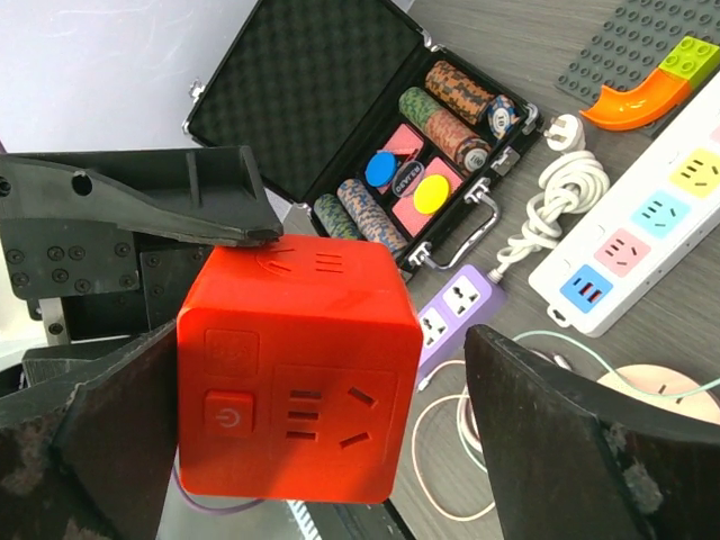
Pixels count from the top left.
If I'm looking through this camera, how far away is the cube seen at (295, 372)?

0.118m.

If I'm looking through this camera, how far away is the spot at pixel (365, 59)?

0.653m.

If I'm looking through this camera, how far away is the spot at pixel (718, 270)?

0.399m.

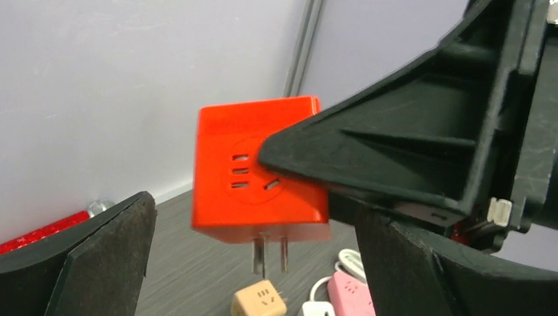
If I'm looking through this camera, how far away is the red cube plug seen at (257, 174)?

0.146m.

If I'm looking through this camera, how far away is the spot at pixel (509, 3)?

0.130m.

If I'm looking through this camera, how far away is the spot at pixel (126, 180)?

0.601m.

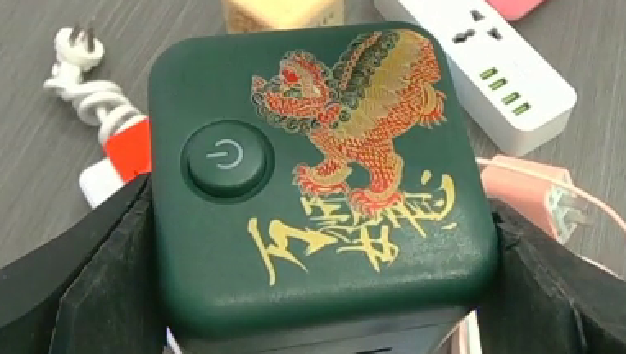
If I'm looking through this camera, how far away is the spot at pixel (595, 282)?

0.093m.

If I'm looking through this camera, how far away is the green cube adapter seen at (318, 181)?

0.118m.

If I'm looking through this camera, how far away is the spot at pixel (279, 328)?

0.112m.

